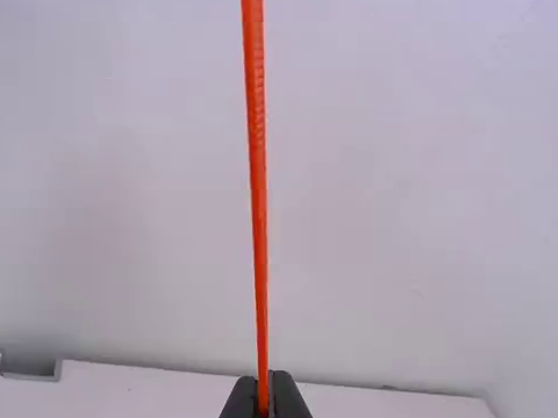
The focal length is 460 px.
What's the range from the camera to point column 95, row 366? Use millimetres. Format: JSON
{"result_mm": 539}

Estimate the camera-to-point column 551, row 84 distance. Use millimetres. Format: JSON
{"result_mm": 509}

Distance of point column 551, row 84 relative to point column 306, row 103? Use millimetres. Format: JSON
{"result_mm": 280}

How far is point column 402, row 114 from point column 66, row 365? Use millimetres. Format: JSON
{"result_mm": 475}

